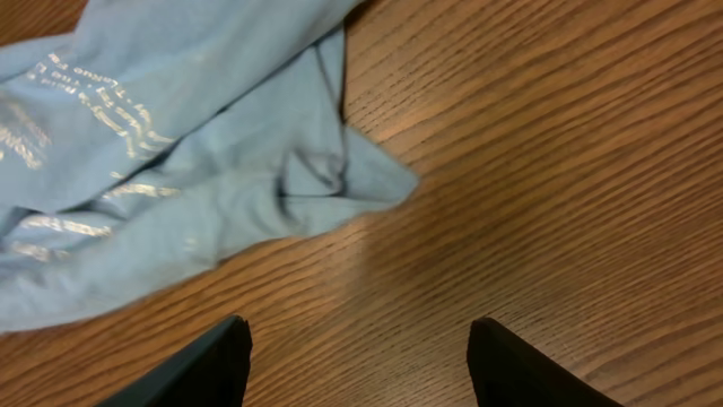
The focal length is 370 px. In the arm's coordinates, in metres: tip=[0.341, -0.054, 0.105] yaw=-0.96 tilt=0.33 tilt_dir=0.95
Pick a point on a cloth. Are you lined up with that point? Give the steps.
Cloth: pixel (184, 156)
Spot straight below the gripper: (381, 241)
Offset right in the picture ≈ -0.119 m
Offset up in the picture ≈ 0.047 m
Picture right, in the arm's axes = (cos(yaw), sin(yaw)) = (cos(-0.96), sin(-0.96)) = (0.574, -0.819)
Picture up, in the arm's axes = (-sin(yaw), cos(yaw)) = (0.819, 0.574)
Move = offset right * picture right + offset up * picture up = -0.119 * (0.574, -0.819) + 0.047 * (0.819, 0.574) = (-0.030, 0.124) m
New position = tip + move = (0.341, -0.054) + (-0.030, 0.124) = (0.311, 0.070) m
Distance to move = sqrt((-0.030)^2 + 0.124^2) = 0.128 m
Lined up (within 0.02 m)? 0.128 >= 0.02, so no
